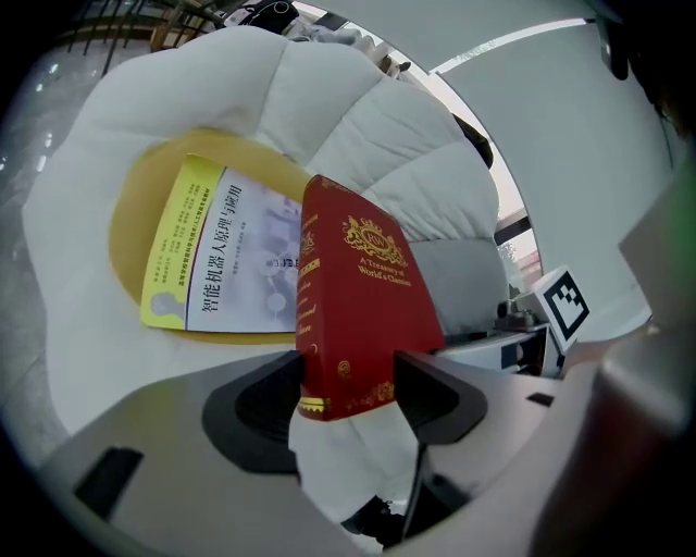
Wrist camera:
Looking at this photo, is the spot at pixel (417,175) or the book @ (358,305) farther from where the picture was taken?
the spot at pixel (417,175)
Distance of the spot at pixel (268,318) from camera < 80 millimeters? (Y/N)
N
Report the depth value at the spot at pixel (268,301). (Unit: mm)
179 millimeters
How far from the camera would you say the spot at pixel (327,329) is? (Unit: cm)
9.5 centimeters
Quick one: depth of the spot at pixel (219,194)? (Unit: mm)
151 millimeters
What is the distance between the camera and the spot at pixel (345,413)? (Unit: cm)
7.5 centimeters
